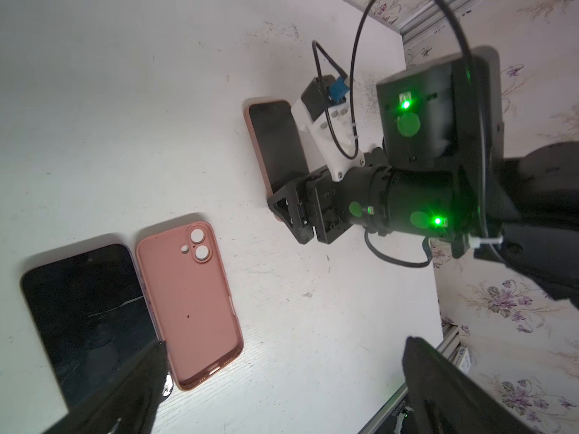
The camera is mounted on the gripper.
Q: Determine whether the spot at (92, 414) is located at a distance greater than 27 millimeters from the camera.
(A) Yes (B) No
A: A
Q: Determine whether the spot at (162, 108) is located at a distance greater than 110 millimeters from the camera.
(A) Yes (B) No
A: A
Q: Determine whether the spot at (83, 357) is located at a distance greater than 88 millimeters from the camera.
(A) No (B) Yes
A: B
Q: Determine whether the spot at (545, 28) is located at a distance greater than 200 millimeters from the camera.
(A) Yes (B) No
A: A
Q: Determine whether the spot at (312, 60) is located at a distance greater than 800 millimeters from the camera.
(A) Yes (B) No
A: B
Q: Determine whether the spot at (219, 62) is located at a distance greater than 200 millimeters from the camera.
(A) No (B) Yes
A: B
